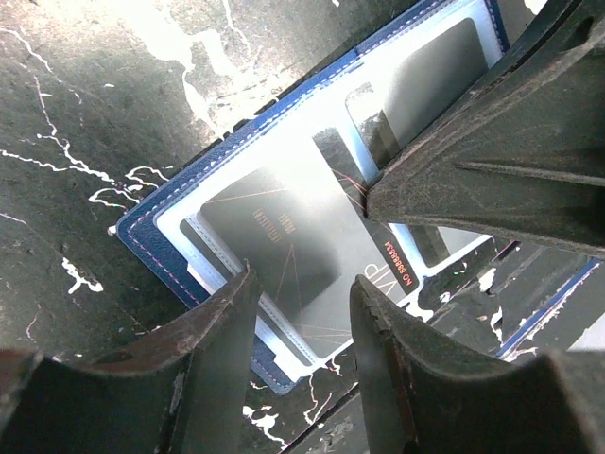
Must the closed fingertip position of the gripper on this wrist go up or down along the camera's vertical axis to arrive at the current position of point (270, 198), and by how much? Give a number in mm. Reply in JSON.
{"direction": "up", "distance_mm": 29}

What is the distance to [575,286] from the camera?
267 mm

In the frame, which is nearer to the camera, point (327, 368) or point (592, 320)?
point (327, 368)

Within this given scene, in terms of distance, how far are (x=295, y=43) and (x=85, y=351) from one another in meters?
0.128

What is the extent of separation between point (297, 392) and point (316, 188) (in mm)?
102

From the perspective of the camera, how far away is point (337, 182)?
0.148 meters

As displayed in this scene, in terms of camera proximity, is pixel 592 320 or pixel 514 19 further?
pixel 592 320

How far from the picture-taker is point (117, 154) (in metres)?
0.126

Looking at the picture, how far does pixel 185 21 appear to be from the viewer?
0.122 m

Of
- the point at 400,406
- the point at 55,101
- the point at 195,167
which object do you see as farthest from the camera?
the point at 195,167

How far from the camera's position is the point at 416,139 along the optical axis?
5.62 inches

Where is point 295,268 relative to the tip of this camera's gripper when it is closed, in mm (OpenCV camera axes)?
(-2, -4, 6)

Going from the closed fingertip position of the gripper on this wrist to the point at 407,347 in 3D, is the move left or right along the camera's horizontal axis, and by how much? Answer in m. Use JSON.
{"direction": "right", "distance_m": 0.021}

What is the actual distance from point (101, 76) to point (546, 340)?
29.9cm

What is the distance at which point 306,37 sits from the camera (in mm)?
139

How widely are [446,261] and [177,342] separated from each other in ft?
0.460

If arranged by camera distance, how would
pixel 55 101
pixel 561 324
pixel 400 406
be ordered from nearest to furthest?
pixel 400 406
pixel 55 101
pixel 561 324

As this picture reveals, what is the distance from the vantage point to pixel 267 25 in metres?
0.132

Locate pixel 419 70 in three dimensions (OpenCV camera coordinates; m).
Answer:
(0.042, -0.057, 0.148)

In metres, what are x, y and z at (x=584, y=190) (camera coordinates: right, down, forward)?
(0.090, -0.012, 0.128)

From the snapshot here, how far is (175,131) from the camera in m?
0.131

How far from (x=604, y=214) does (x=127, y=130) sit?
150 millimetres

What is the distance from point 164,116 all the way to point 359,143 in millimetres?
67

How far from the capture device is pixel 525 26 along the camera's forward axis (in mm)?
176

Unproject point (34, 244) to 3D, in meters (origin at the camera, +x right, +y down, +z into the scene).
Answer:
(-0.082, 0.005, 0.124)

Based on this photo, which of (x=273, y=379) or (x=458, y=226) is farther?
(x=273, y=379)

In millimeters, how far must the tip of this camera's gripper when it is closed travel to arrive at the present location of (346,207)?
32
